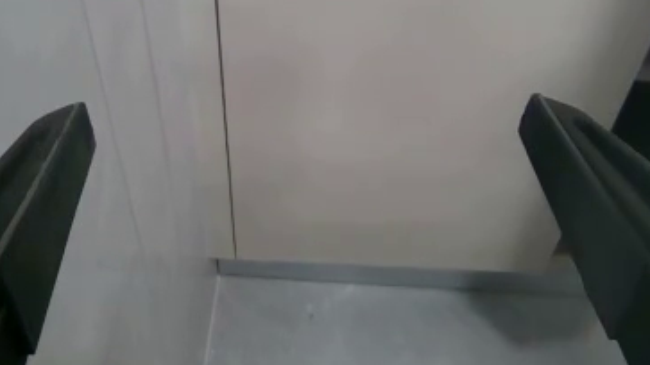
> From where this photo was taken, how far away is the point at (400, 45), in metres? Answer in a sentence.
The point at (400, 45) appears at a camera distance of 0.549 metres.
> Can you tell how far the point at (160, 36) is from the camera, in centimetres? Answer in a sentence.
Measured from the camera, the point at (160, 36) is 42.5 centimetres away.
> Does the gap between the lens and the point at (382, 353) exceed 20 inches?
yes
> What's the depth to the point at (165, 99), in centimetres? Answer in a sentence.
The point at (165, 99) sits 45.2 centimetres from the camera.
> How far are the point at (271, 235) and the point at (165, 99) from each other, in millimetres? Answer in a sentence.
The segment joining the point at (271, 235) and the point at (165, 99) has a length of 323 millimetres.
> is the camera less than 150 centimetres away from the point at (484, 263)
yes
